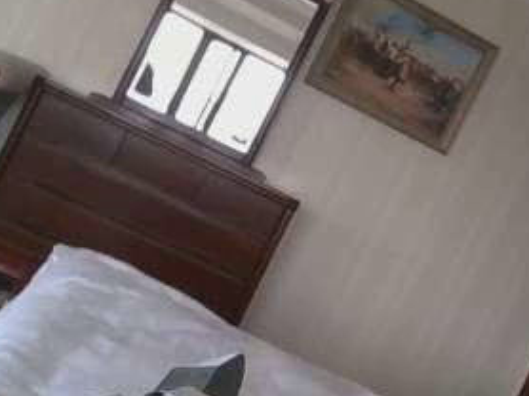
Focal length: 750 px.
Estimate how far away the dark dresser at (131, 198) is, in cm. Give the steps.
True size: about 111.9 cm
Edges: (4, 148), (271, 255)
Apparent size = sqrt((271 - 4)^2 + (255 - 148)^2) = 288 px
Distance from the camera = focal length * true size / apparent size = 750 * 111.9 / 288 = 291.4 cm
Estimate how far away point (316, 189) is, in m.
3.637
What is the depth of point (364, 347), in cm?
374.8
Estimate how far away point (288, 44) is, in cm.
350.5
